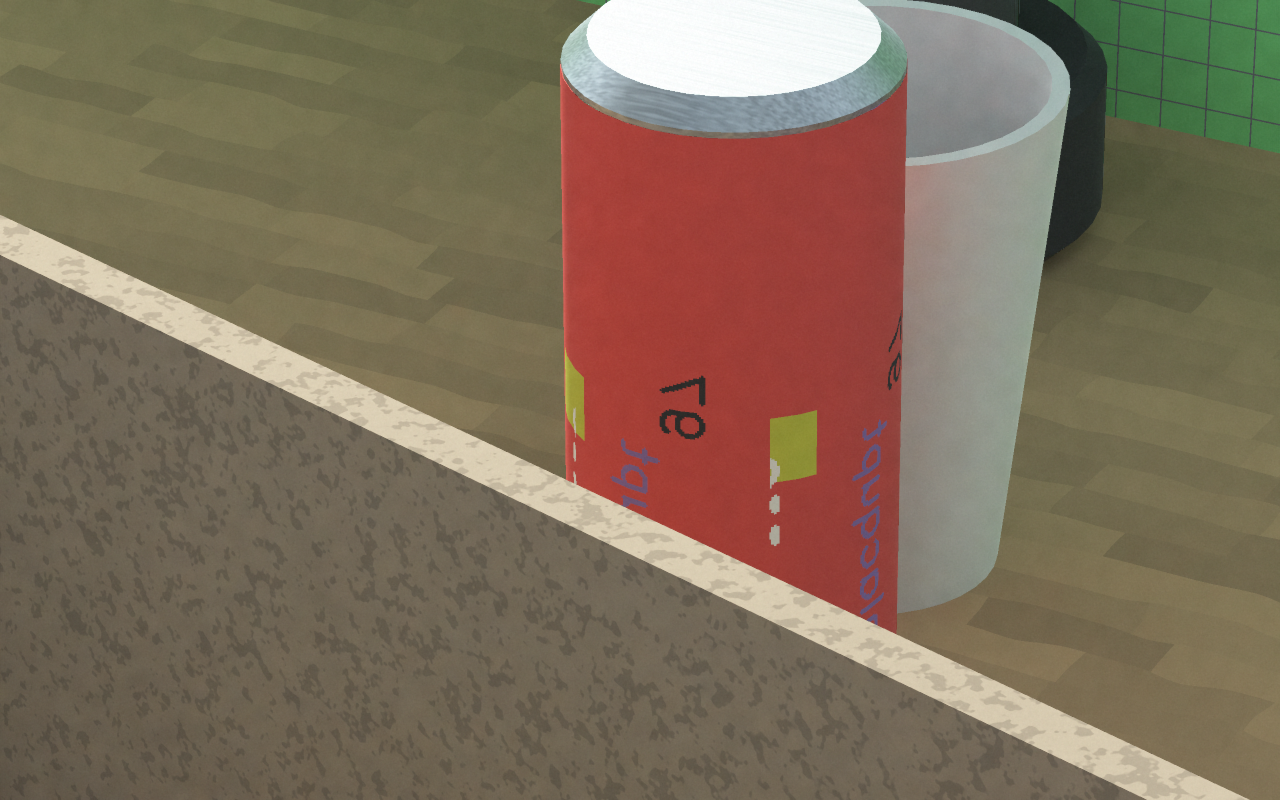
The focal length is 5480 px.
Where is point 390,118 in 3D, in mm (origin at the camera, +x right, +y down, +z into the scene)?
(-51, -57, 1117)

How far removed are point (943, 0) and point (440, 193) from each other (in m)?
0.12

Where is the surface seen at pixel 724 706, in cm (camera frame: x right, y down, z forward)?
(1.0, 3.5, 61.9)

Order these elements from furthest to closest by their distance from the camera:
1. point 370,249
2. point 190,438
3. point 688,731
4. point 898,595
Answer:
point 370,249, point 898,595, point 190,438, point 688,731

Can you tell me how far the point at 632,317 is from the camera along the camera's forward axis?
2.737 ft

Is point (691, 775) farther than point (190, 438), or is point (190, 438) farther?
point (190, 438)

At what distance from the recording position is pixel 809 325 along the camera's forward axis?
2.730 feet

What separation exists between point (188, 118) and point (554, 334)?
121 millimetres

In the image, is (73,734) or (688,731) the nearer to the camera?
(688,731)

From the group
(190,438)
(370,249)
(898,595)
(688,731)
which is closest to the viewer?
(688,731)

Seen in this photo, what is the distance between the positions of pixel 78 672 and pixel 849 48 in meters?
0.18

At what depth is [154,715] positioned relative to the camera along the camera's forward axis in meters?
0.70

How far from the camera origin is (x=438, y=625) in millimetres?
651

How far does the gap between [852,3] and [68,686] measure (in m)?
0.20

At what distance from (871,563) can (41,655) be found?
18.8 centimetres

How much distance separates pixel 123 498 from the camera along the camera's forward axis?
68.8 centimetres

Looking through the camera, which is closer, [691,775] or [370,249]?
[691,775]

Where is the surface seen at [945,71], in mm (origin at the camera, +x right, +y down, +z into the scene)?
(53, -57, 947)

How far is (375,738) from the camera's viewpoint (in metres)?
0.67

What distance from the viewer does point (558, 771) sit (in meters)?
0.65

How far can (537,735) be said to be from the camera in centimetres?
64.6

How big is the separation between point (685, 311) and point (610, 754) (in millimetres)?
200

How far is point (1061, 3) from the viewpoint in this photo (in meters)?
1.11
